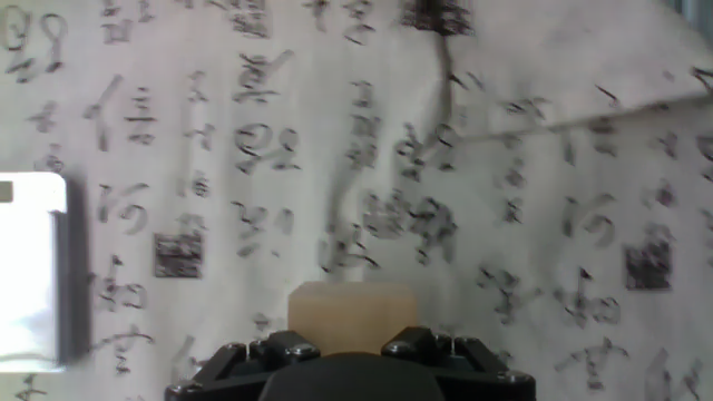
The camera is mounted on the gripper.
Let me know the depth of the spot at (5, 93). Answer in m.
0.266 m

